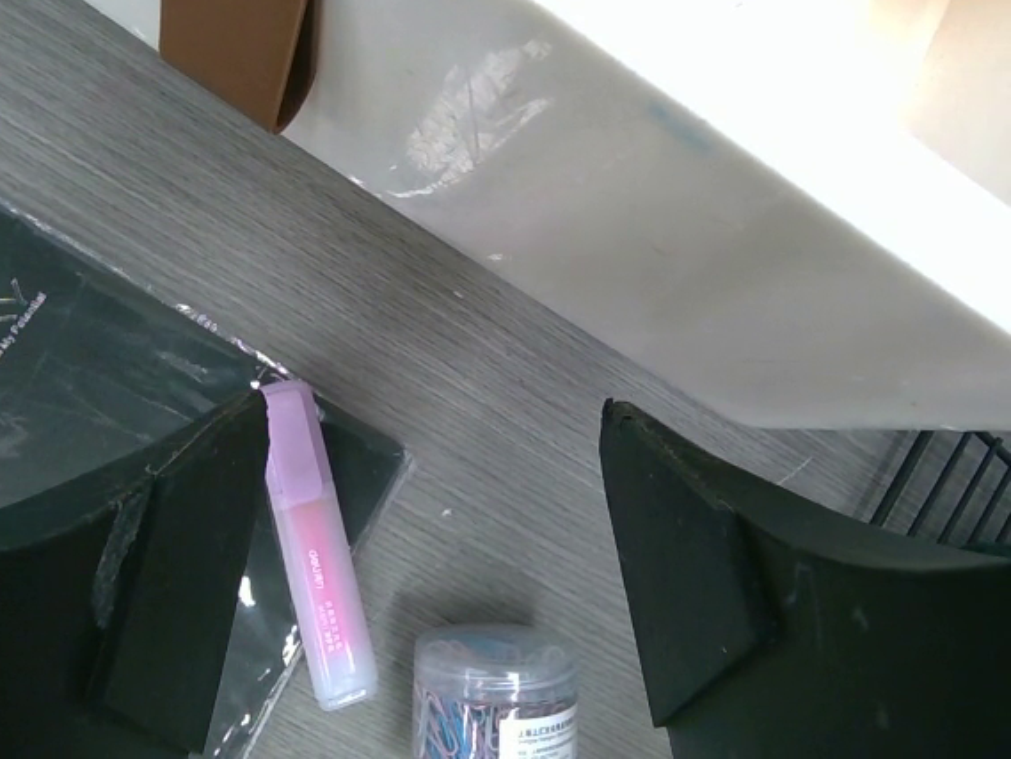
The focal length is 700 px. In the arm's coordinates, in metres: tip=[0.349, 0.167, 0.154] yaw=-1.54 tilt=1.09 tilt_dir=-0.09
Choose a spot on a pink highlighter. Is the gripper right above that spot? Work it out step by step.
Pink highlighter: at (302, 491)
Where the gripper would land: (362, 444)
Error right in the image ≈ -0.023 m
Error up in the image ≈ -0.018 m
Image right, in the arm's axes = (cos(yaw), sin(yaw)) = (cos(-1.54), sin(-1.54)) = (0.031, -1.000)
Image up, in the arm's axes = (-sin(yaw), cos(yaw)) = (1.000, 0.031)
Move = error right × image right + error up × image up = -0.023 × (0.031, -1.000) + (-0.018) × (1.000, 0.031) = (-0.019, 0.022) m
Goal = tip + move = (0.349, 0.167) + (-0.019, 0.022) = (0.330, 0.189) m
Distance to move = √((-0.019)² + 0.022²) = 0.029 m
Lined up (within 0.02 m)? 0.029 ≥ 0.02, so no
